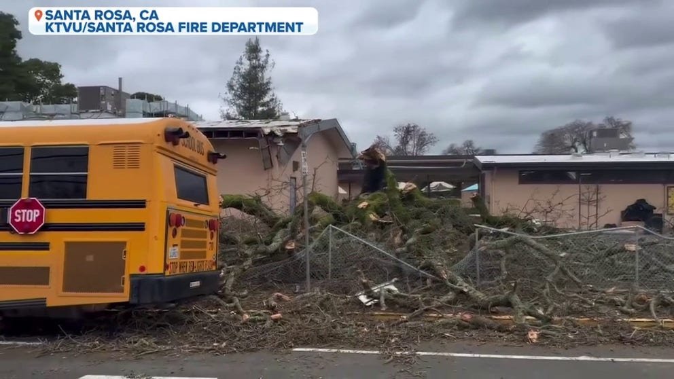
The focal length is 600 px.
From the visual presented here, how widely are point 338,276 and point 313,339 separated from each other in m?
2.62

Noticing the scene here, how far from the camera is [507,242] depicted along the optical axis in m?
10.4

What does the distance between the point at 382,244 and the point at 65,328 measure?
5.51 meters

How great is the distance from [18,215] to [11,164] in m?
0.69

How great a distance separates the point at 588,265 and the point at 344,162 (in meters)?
15.2

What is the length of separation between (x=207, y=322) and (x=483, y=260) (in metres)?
4.84

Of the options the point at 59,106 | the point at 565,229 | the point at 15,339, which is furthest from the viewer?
the point at 59,106

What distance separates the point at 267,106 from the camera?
38.6 meters

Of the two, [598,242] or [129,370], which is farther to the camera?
[598,242]

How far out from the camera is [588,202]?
21.8 m

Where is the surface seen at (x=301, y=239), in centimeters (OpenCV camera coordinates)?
(-68, 95, 1143)

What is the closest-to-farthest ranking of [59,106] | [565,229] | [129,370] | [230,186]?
[129,370]
[565,229]
[230,186]
[59,106]

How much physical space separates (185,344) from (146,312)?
1.27m

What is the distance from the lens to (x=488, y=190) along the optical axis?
23.1m

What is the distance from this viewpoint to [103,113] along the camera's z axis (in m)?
18.7

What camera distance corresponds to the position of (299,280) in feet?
35.4

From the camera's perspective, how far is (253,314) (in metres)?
8.59

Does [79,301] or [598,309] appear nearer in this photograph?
[79,301]

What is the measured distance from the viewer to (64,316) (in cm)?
769

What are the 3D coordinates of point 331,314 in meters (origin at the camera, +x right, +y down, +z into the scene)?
(-0.07, 1.84, 8.80)

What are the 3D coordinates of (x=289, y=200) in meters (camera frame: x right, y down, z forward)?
(-1.35, 0.31, 16.89)

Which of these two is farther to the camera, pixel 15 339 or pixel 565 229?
pixel 565 229

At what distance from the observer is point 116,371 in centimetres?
666
